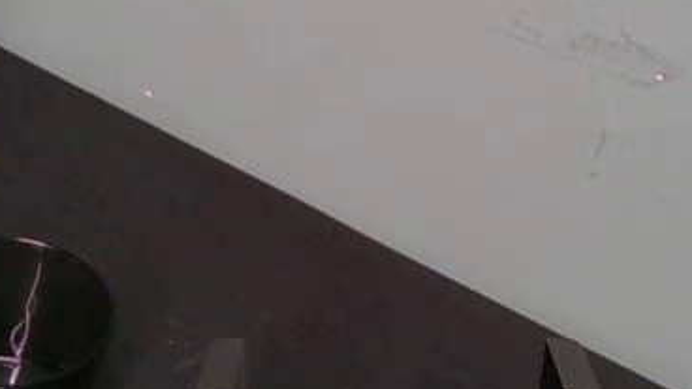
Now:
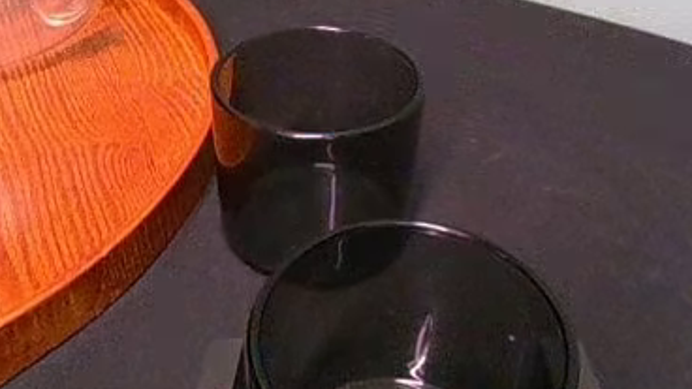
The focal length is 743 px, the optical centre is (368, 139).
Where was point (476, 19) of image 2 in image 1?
[209, 196]
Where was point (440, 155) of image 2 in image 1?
[137, 357]
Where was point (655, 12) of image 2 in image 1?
[370, 213]
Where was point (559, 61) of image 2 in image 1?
[275, 254]
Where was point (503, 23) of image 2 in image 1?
[233, 204]
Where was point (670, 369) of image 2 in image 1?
out of view
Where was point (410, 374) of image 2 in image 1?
out of view
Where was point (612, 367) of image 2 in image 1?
out of view
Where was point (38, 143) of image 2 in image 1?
out of view
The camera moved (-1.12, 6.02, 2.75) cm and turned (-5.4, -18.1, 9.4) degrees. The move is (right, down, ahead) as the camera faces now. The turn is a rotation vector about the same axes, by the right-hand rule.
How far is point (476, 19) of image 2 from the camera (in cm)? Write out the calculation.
In image 1: (209, 196)
Lens distortion: small
With the camera's turn undone = (209, 196) rotated by (5.4, 18.1, -9.4) degrees = (451, 131)
Parallax in y = 131 - 19 = 112 px
Pixels from centre = 131 - 139 = -8 px
Depth = (focal length * move down - pixels from centre * move ahead) / parallax = (743 * 6.02 - (-8) * 2.75) / 112 = (4472.86 - (-22)) / 112 = 4494.86 / 112 = 40.1 cm
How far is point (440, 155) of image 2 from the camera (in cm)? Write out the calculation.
In image 1: (137, 357)
Lens distortion: small
With the camera's turn undone = (137, 357) rotated by (5.4, 18.1, -9.4) degrees = (411, 290)
Parallax in y = 290 - 155 = 135 px
Pixels from centre = 290 - 139 = 151 px
Depth = (focal length * move down - pixels from centre * move ahead) / parallax = (743 * 6.02 - 151 * 2.75) / 135 = (4472.86 - 415.25) / 135 = 4057.61 / 135 = 30.1 cm
